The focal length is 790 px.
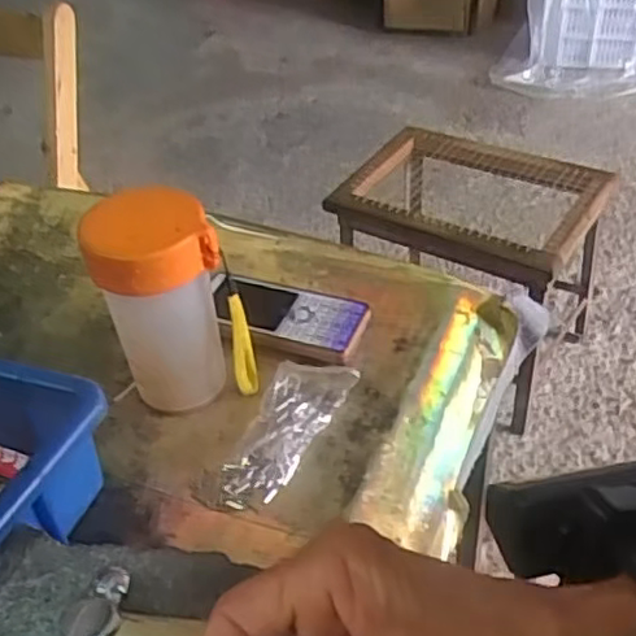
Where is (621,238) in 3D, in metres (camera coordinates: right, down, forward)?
(0.580, -0.150, 1.523)

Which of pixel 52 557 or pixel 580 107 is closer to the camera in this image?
pixel 52 557

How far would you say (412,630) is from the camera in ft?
0.67

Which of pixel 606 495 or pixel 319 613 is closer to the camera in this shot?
pixel 319 613

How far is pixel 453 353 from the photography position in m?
0.55

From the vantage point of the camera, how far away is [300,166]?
5.933ft

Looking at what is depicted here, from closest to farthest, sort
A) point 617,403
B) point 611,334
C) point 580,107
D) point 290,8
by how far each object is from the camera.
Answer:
point 617,403, point 611,334, point 580,107, point 290,8

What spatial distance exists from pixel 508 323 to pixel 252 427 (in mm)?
208

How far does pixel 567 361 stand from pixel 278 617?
113.6 centimetres

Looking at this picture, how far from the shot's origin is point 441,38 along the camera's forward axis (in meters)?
2.35

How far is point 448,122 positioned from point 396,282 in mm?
1463

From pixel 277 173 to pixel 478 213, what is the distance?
0.46m

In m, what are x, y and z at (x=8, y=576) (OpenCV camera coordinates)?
(-0.144, 0.121, 0.360)

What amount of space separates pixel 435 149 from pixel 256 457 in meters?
0.87

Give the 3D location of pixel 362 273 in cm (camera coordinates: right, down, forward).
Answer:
(3.4, -3.3, 60.7)

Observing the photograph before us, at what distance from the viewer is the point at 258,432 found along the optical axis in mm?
489

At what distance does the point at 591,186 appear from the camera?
42.85 inches

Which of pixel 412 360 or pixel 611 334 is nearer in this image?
pixel 412 360

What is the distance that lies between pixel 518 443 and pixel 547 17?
4.437ft

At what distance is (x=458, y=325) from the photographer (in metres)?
0.57

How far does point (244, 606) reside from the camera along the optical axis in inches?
9.10

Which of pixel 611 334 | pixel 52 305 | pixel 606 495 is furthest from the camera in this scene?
pixel 611 334

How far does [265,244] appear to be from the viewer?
0.63 m
